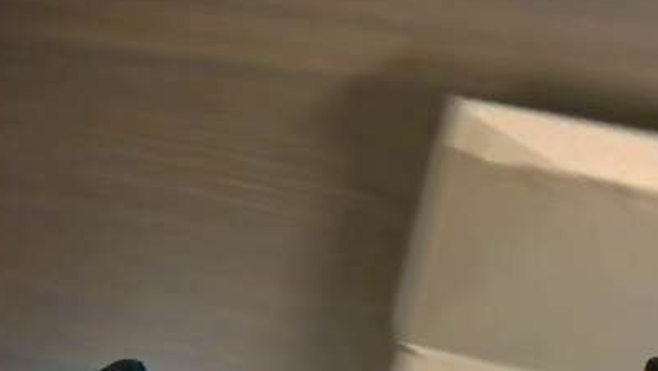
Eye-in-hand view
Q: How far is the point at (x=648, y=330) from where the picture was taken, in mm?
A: 250
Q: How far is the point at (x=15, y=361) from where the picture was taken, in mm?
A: 412
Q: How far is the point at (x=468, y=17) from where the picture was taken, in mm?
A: 372
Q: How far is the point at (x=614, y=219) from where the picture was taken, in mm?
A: 291
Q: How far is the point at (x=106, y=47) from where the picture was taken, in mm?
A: 431
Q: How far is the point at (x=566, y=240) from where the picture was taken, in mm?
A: 284
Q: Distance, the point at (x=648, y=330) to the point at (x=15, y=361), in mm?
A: 418
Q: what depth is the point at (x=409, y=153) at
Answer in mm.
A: 369
